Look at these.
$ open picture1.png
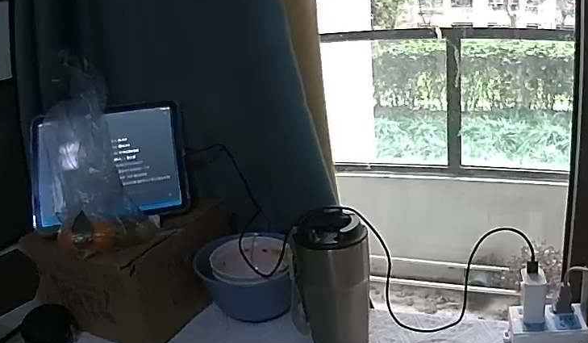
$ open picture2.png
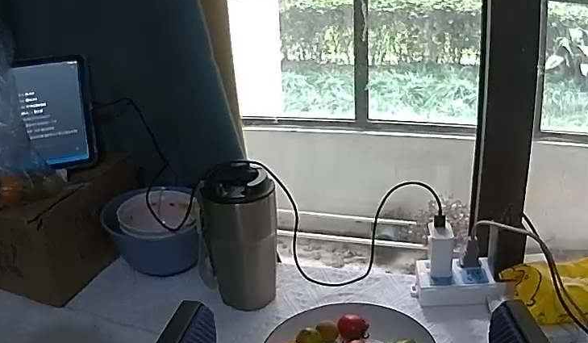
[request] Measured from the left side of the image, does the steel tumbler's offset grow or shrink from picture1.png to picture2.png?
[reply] shrink
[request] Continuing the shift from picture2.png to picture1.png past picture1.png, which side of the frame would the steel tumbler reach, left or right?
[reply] right
